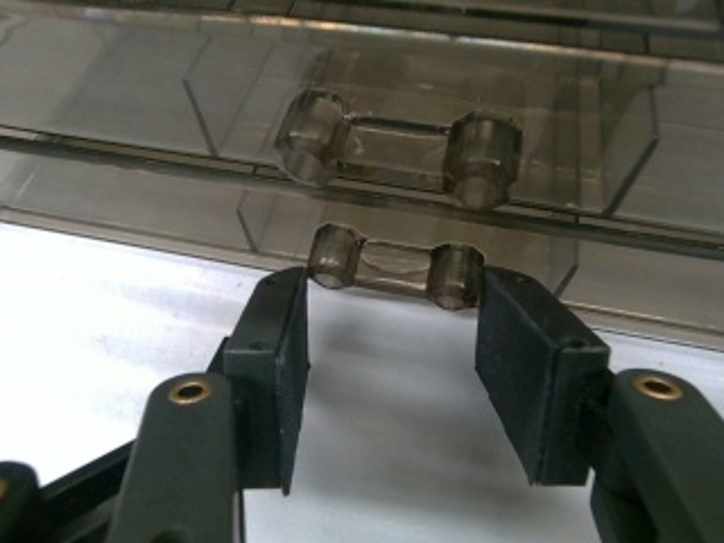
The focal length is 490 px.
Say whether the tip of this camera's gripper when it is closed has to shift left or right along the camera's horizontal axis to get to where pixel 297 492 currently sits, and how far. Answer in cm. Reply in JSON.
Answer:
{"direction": "left", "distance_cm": 2.0}

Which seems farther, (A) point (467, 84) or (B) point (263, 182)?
(B) point (263, 182)

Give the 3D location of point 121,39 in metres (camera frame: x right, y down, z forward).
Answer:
(-0.036, -0.035, 0.073)

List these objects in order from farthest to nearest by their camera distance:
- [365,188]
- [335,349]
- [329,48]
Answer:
[335,349]
[365,188]
[329,48]

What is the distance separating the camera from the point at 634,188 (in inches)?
3.04

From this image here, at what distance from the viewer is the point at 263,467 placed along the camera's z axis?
0.221ft

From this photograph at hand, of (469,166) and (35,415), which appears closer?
(469,166)

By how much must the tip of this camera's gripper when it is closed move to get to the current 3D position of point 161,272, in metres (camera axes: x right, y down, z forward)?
(-0.058, -0.006, 0.013)

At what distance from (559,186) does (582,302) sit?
0.036 meters

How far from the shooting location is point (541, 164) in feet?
0.252

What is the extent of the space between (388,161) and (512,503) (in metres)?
0.070

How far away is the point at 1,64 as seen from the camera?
8.3cm

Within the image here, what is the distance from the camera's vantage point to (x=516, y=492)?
0.097 m

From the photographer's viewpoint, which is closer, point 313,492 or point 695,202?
point 695,202

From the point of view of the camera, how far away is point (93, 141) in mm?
97

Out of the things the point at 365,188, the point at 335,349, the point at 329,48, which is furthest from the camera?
the point at 335,349

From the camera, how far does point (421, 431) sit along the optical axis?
10.4cm

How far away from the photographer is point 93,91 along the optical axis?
8.4 centimetres

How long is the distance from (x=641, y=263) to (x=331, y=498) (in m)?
0.075

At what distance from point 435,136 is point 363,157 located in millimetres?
11

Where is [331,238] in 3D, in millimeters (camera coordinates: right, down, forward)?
(-6, -6, 94)

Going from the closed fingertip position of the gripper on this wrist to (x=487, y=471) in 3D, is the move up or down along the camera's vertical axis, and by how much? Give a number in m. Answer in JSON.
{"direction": "down", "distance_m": 0.034}

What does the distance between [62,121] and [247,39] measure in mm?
49

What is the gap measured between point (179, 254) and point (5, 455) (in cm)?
5.8

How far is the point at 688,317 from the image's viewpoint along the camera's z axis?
0.346 feet

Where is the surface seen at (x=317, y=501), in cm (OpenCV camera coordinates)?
(-0.9, 4.6, 9.7)

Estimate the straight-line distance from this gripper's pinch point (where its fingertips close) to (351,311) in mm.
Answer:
11
